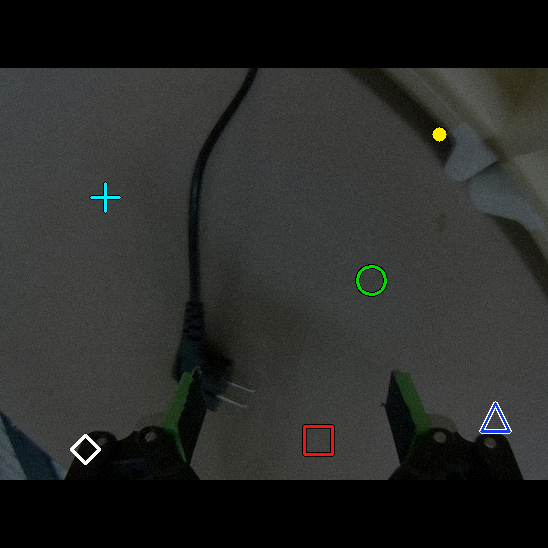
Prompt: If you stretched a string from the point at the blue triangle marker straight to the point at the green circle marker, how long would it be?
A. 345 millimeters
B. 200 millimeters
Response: B. 200 millimeters

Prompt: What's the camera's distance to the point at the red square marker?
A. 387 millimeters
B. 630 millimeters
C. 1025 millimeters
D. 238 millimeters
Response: D. 238 millimeters

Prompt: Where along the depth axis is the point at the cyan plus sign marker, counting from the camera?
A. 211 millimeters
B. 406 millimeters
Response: A. 211 millimeters

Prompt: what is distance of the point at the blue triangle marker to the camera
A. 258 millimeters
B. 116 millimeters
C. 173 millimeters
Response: A. 258 millimeters

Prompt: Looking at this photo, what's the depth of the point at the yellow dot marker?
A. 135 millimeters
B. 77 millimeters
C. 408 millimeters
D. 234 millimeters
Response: D. 234 millimeters

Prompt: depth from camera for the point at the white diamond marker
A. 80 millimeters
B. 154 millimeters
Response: A. 80 millimeters

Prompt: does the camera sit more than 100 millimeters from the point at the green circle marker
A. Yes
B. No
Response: A. Yes

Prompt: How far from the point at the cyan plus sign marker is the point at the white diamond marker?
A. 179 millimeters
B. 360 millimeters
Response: A. 179 millimeters

